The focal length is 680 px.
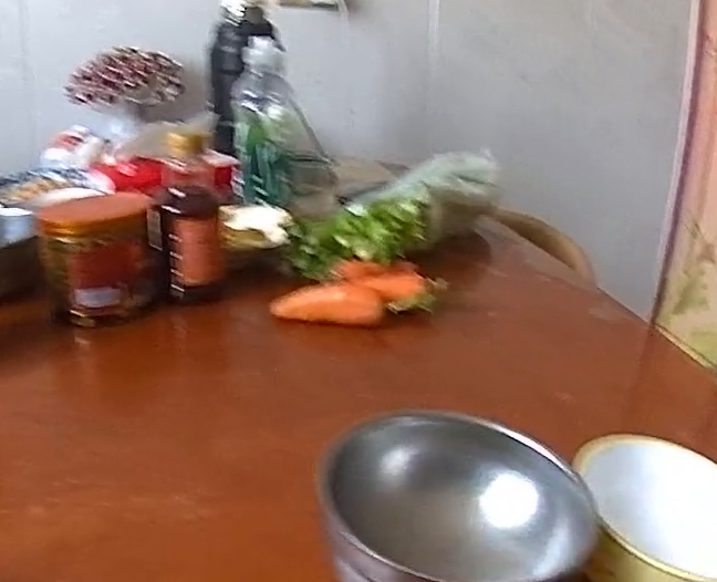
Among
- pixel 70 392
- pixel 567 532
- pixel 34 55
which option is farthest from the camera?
pixel 34 55

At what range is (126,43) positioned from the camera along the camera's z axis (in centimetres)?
118.1

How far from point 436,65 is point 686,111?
747 millimetres

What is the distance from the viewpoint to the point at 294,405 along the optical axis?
1.441 feet

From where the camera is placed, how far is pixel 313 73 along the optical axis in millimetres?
1323

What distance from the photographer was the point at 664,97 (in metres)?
1.629

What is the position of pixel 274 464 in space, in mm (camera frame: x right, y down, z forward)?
(-47, 99, 377)

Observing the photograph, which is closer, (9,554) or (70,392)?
(9,554)

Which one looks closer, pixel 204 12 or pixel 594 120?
pixel 204 12

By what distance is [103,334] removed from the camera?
1.722ft

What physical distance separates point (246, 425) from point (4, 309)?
1.028ft

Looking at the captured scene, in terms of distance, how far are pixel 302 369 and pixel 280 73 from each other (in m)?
0.434

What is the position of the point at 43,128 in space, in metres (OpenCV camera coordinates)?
(-0.568, -0.340, 1.175)

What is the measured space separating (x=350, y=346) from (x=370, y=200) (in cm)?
25.3

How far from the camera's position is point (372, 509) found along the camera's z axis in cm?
28.2

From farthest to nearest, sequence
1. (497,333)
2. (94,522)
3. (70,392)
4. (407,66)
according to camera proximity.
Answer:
(407,66)
(497,333)
(70,392)
(94,522)

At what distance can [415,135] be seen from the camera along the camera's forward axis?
1.443m

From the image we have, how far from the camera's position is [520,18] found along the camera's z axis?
1425 millimetres

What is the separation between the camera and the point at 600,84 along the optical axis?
61.07 inches

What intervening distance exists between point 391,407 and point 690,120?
161.3 cm

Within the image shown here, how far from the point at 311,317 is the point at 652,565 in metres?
0.357

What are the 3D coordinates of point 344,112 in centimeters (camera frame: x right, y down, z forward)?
(-1.7, -37.2, 137.5)

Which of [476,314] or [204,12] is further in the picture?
[204,12]
